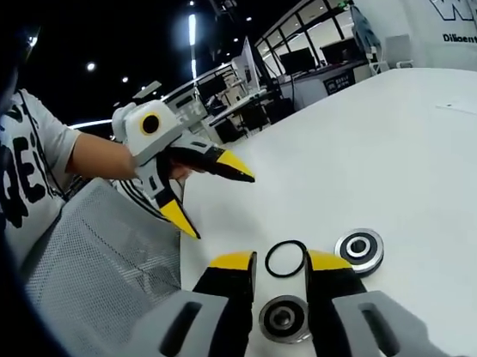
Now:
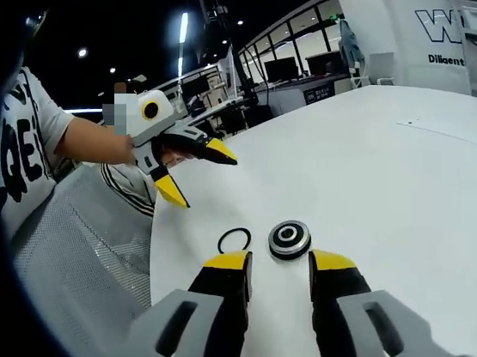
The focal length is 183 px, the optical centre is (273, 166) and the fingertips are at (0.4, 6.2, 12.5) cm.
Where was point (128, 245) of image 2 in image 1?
[155, 260]
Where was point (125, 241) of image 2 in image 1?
[151, 256]
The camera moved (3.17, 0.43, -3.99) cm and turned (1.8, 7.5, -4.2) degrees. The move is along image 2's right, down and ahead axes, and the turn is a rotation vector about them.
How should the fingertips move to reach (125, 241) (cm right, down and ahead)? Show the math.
Match in image 1: (151, 256)
Lens distortion: too large to triangulate
Depth by eye ~ 20.3 cm
Right of the camera ~ -24.1 cm
Down from the camera ~ 12.3 cm
Offset = (right, down, depth) - fingertips = (-24.1, 12.3, 20.3) - (0.4, 6.2, 12.5) = (-24.5, 6.1, 7.8) cm
Would closing now pinch that exact spot? no
